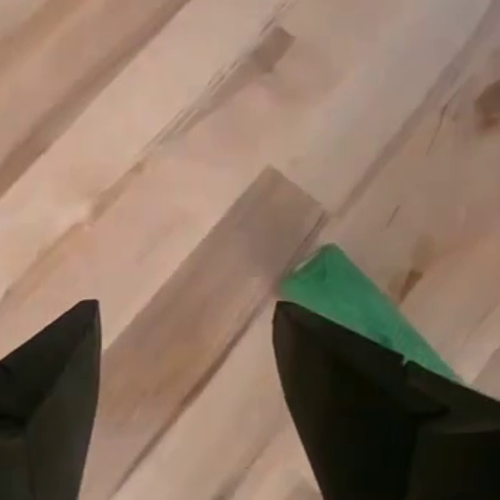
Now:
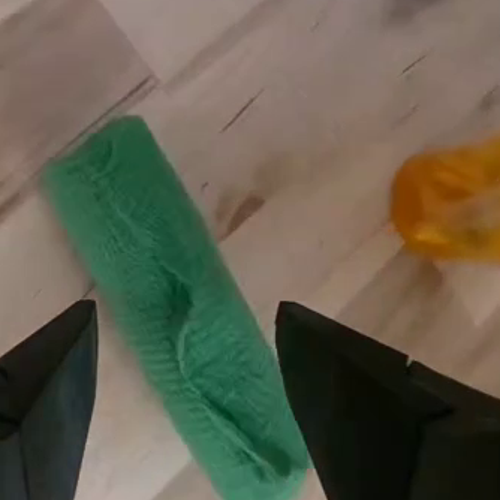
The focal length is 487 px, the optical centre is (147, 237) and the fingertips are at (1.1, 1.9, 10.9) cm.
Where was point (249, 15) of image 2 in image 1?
[380, 155]
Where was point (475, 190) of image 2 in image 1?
out of view
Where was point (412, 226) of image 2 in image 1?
out of view
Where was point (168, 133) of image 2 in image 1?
[347, 244]
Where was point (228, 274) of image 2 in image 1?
[410, 326]
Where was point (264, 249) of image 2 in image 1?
[432, 306]
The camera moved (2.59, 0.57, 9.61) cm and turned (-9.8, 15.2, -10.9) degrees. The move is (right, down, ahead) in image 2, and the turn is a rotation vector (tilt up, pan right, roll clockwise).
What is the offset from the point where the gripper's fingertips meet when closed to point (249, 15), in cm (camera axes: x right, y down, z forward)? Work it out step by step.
In image 1: (380, 155)
Lens distortion: small
Corrected for the turn = (380, 155) rotated by (9.8, -15.2, 10.9) degrees = (260, 110)
Parallax in y = 110 − 15 = 95 px
Pixels from centre = 110 − 237 = -127 px
Depth = (focal length × move down − pixels from centre × move ahead) / parallax = (487 × 0.57 − (-127) × 9.61) / 95 = (277.59 − (-1220.47)) / 95 = 1498.06 / 95 = 15.8 cm
Right of the camera = (x − centre x) × depth / focal length = (249 − 147) × 15.8 / 487 = 3.3 cm
Down from the camera = (y − centre y) × depth / focal length = (15 − 237) × 15.8 / 487 = -7.2 cm
From the fingertips = (right, down, depth) − fingertips = (3.3, -7.2, 15.8) − (1.1, 1.9, 10.9) = (2.2, -9.1, 4.9) cm
Would the fingertips close on that exact spot? no
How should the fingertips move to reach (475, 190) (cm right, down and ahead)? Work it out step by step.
In image 1: out of view, so can't triangulate
Depth ≈ 13.5 cm
Right of the camera = (x − centre x) × depth / focal length = (475 − 147) × 13.5 / 487 = 9.1 cm
Down from the camera = (y − centre y) × depth / focal length = (190 − 237) × 13.5 / 487 = -1.3 cm
From the fingertips = (right, down, depth) − fingertips = (9.1, -1.3, 13.5) − (1.1, 1.9, 10.9) = (8.0, -3.2, 2.6) cm
Would the fingertips close on that exact spot? no
